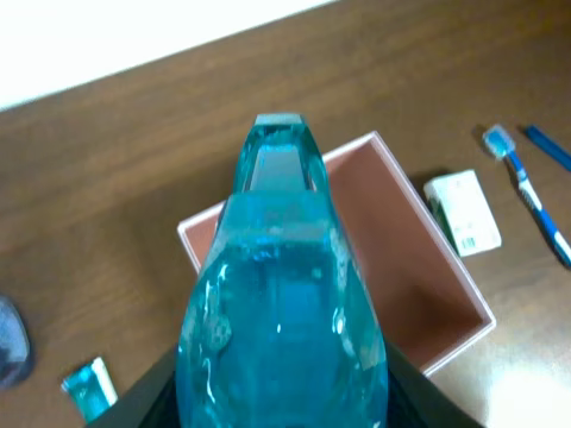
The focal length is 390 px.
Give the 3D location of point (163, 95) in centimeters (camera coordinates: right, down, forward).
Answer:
(-13.8, -13.4, 43.6)

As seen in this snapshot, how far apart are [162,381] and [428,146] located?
45.0 centimetres

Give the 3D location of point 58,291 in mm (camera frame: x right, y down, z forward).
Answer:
(-214, 74, 363)

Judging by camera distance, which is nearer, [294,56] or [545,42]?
[294,56]

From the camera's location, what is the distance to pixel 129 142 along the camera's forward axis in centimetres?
41.5

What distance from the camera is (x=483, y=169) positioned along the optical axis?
0.46m

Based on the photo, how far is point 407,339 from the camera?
15.22 inches

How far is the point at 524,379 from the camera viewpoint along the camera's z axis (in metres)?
0.40

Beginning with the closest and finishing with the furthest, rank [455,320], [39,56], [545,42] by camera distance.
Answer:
[455,320], [39,56], [545,42]

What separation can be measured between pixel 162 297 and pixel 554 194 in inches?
18.37

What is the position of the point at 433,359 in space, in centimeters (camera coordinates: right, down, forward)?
(11.7, 11.5, 30.3)

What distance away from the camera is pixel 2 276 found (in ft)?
1.18

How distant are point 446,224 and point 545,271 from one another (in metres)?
0.14

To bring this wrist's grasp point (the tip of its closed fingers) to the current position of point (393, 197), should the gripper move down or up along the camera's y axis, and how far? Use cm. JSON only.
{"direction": "up", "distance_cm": 4.9}

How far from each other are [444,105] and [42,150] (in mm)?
464

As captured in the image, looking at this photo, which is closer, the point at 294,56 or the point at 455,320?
the point at 455,320

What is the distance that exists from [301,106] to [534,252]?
1.039ft

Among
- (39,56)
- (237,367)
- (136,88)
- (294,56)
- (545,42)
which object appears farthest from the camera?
(545,42)

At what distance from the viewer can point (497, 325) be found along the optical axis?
1.338 ft

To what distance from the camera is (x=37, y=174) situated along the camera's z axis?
1.287ft

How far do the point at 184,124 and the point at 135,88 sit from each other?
72mm

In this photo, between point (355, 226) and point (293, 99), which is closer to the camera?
point (355, 226)

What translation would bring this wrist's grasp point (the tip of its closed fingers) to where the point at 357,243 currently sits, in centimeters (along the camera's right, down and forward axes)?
(7.7, -0.3, 31.7)

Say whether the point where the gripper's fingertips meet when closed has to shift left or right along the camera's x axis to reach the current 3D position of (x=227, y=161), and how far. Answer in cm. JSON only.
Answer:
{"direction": "left", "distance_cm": 6.2}

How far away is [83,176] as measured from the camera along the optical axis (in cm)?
39.8

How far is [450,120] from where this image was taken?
474 mm

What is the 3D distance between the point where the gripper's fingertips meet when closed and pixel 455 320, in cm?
30.8
